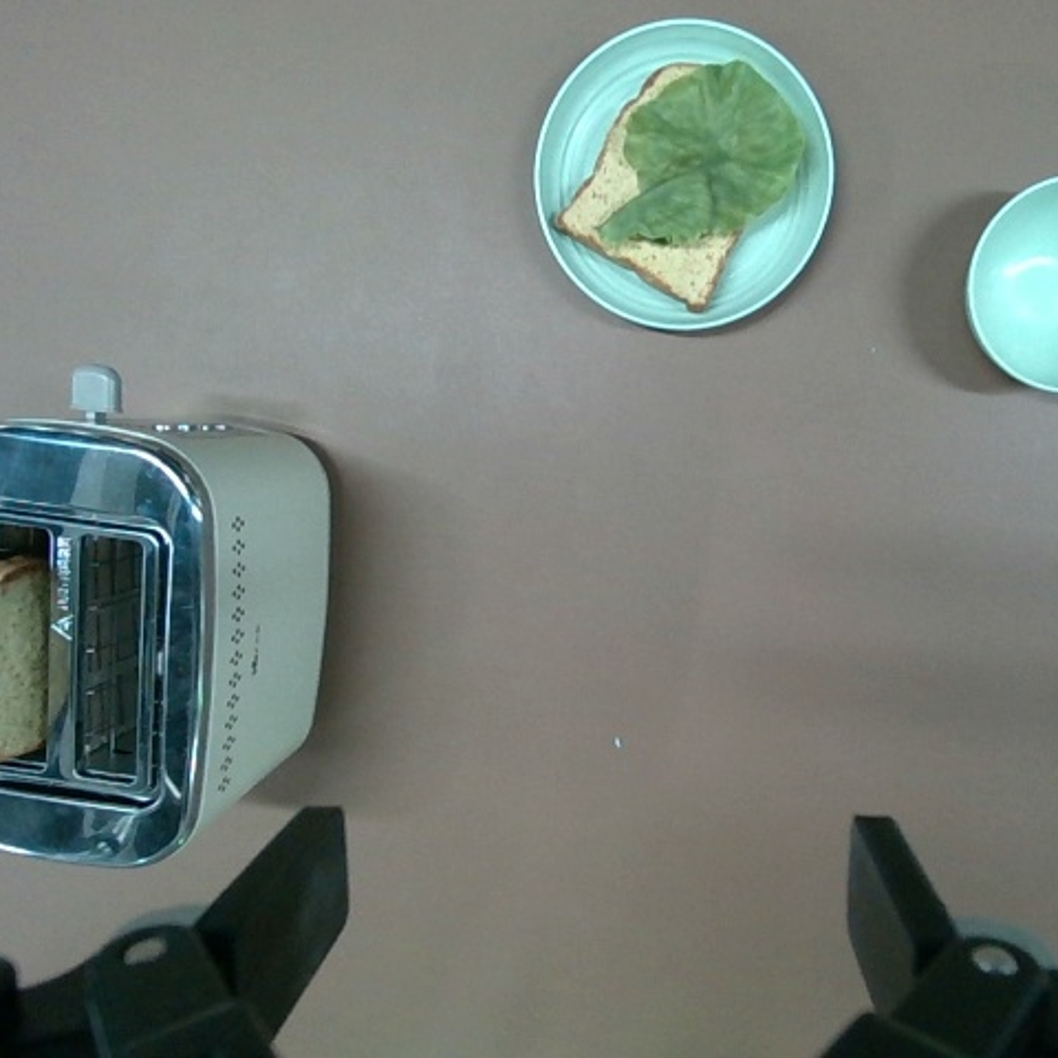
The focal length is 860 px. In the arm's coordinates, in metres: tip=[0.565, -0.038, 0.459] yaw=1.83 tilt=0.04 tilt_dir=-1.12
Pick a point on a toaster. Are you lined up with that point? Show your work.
Toaster: pixel (184, 534)
Going straight down, the gripper lands at: (666, 563)
Error right in the picture ≈ -0.253 m
Error up in the picture ≈ 0.042 m
Picture right, in the arm's axes = (cos(yaw), sin(yaw)) = (cos(1.83), sin(1.83)) = (-0.256, 0.967)
Picture up, in the arm's axes = (-sin(yaw), cos(yaw)) = (-0.967, -0.256)
Move = error right * picture right + error up * picture up = -0.253 * (-0.256, 0.967) + 0.042 * (-0.967, -0.256) = (0.024, -0.255) m
Goal = tip + move = (0.565, -0.038) + (0.024, -0.255) = (0.589, -0.293) m
Distance to move = sqrt(0.024^2 + (-0.255)^2) = 0.256 m
Lined up (within 0.02 m)? 0.256 >= 0.02, so no
